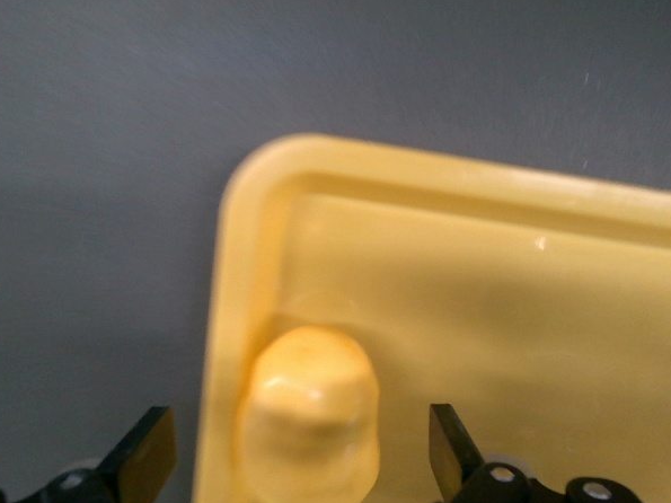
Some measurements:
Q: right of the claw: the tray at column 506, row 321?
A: Yes.
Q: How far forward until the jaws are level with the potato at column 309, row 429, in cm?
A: Something like 0.7 centimeters.
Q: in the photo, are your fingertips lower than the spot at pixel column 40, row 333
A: Yes.
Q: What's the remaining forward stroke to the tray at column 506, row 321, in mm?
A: Something like 57 millimeters.
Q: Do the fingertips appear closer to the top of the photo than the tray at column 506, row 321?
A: No.
